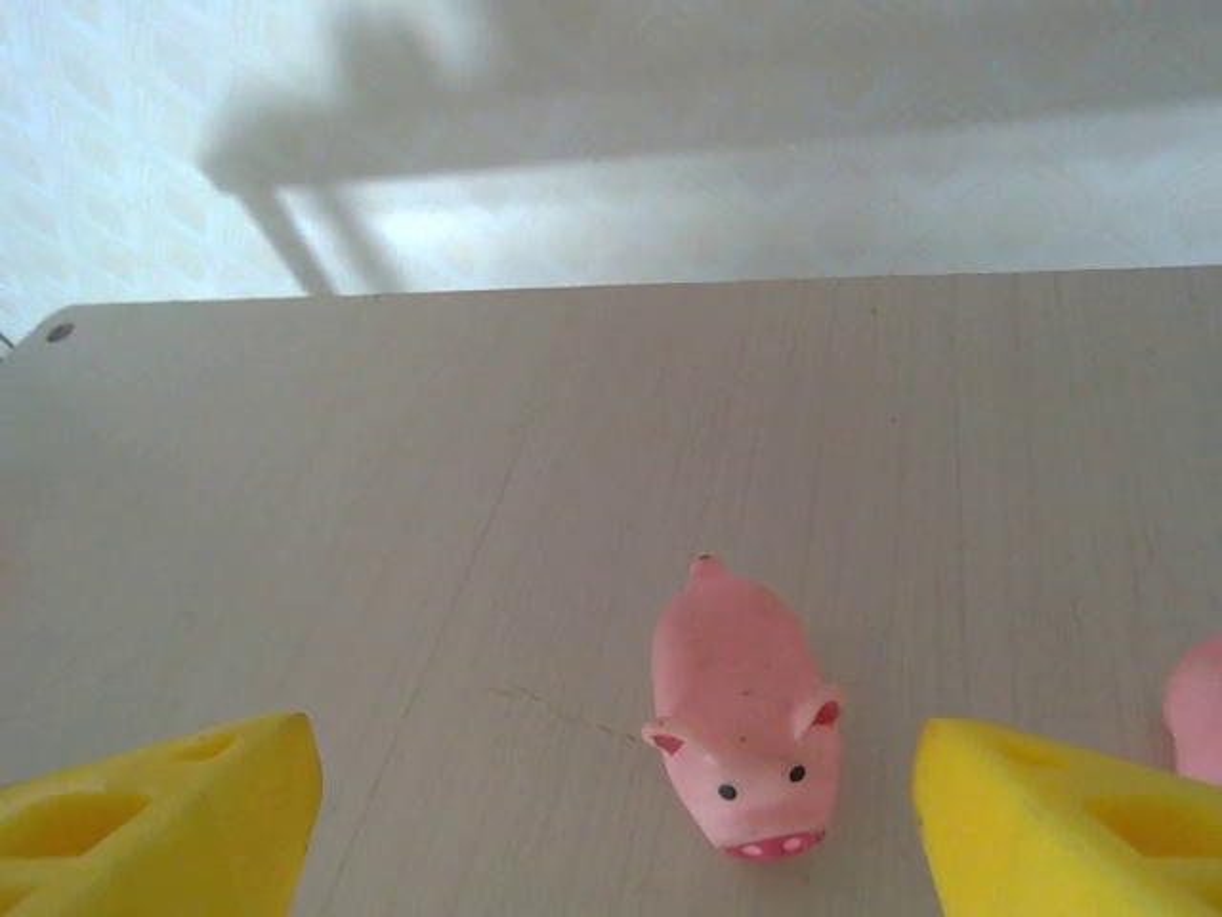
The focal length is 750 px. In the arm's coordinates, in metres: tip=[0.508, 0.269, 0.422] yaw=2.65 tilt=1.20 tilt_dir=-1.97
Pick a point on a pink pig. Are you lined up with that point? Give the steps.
Pink pig: pixel (745, 730)
Spot straight below the gripper: (685, 875)
Gap right in the image ~ 0.015 m
Gap up in the image ~ 0.012 m
Image right, in the arm's axes = (cos(yaw), sin(yaw)) = (cos(2.65), sin(2.65)) = (-0.882, 0.472)
Image up, in the arm's axes = (-sin(yaw), cos(yaw)) = (-0.472, -0.882)
Move = gap right * image right + gap up * image up = 0.015 * (-0.882, 0.472) + 0.012 * (-0.472, -0.882) = (-0.019, -0.004) m
Target = tip + move = (0.508, 0.269) + (-0.019, -0.004) = (0.489, 0.265) m
Distance to move = sqrt((-0.019)**2 + (-0.004)**2) = 0.019 m
Lined up (within 0.02 m)? 0.019 < 0.02, so yes
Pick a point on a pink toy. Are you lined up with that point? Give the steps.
Pink toy: pixel (1194, 688)
Spot straight below the gripper: (685, 875)
Gap right in the image ~ 0.083 m
Gap up in the image ~ 0.016 m
Image right, in the arm's axes = (cos(yaw), sin(yaw)) = (cos(2.65), sin(2.65)) = (-0.882, 0.472)
Image up, in the arm's axes = (-sin(yaw), cos(yaw)) = (-0.472, -0.882)
Move = gap right * image right + gap up * image up = 0.083 * (-0.882, 0.472) + 0.016 * (-0.472, -0.882) = (-0.081, 0.025) m
Target = tip + move = (0.508, 0.269) + (-0.081, 0.025) = (0.427, 0.294) m
Distance to move = sqrt((-0.081)**2 + 0.025**2) = 0.085 m
Lined up (within 0.02 m)? 0.085 >= 0.02, so no
